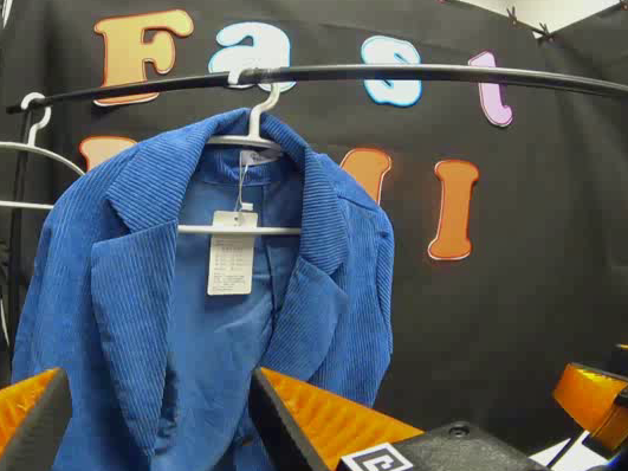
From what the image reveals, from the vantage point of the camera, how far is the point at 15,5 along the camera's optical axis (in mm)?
664

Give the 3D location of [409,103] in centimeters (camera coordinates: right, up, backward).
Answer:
(28.4, 37.7, -94.8)

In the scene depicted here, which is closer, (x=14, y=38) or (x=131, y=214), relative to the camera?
(x=131, y=214)

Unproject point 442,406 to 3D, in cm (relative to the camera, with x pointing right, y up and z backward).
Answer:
(47.6, -60.8, -105.9)

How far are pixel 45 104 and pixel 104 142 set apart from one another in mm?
385

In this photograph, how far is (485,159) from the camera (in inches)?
40.80

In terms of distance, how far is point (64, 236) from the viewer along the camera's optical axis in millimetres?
250

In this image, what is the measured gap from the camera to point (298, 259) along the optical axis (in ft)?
1.201

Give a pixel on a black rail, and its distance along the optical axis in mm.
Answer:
(356, 75), 342 mm

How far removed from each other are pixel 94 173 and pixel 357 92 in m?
0.795

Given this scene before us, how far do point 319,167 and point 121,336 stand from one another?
25.1cm

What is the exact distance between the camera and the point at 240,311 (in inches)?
15.13

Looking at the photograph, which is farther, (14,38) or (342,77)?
(14,38)

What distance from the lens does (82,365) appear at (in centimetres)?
25.6

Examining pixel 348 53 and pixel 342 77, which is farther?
pixel 348 53

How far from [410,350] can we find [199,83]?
0.948 m

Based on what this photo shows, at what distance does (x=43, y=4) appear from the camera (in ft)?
2.274

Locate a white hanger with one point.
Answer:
[252,141]

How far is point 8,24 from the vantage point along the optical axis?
0.664 m
